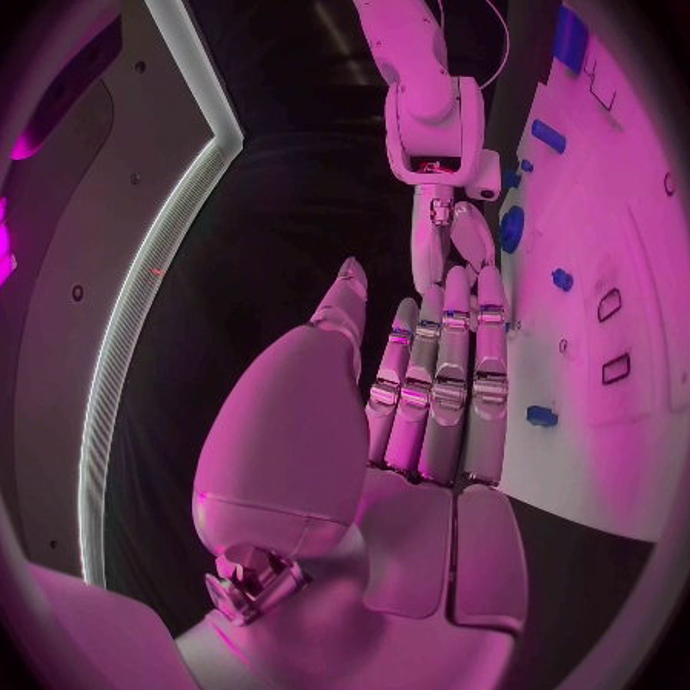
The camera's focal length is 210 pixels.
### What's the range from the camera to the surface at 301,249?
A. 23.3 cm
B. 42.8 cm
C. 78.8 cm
C.

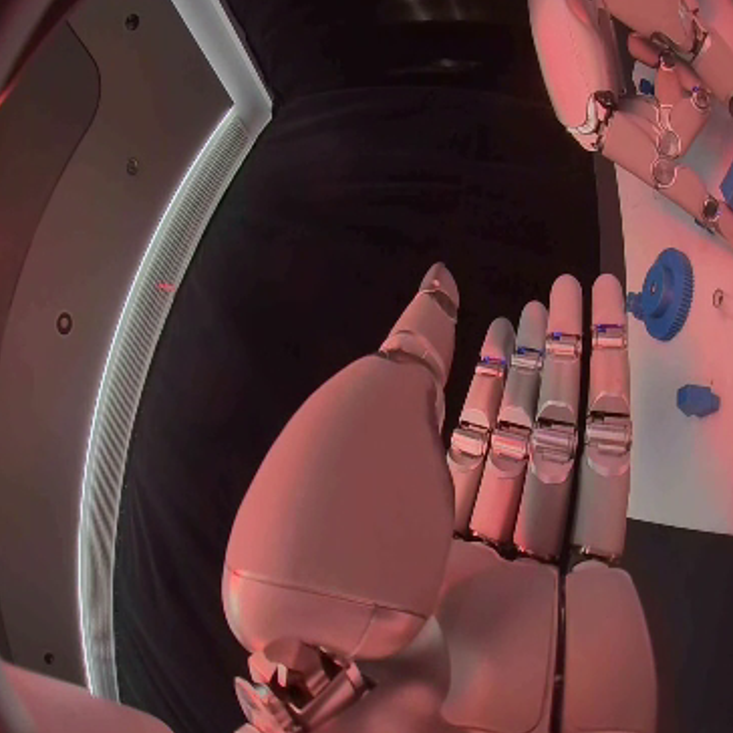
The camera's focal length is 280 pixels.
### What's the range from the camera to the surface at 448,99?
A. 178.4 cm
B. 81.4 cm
B.

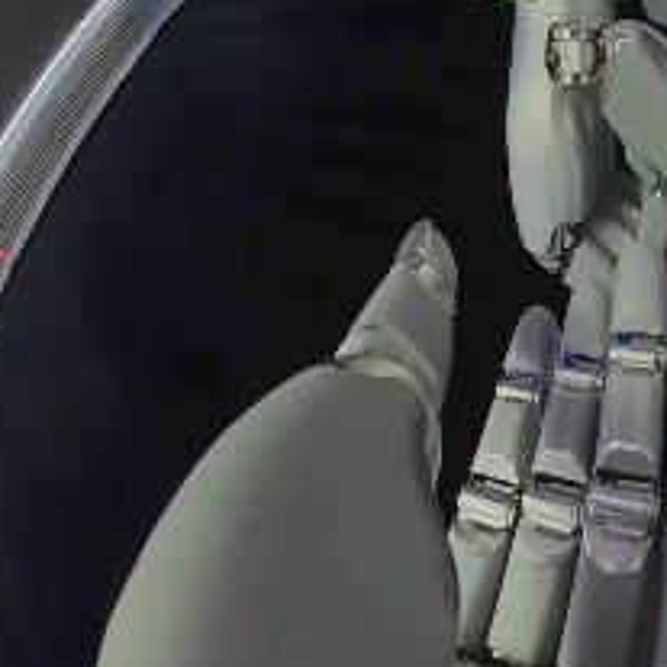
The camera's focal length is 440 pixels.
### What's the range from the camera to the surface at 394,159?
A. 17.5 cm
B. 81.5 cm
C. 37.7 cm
B.

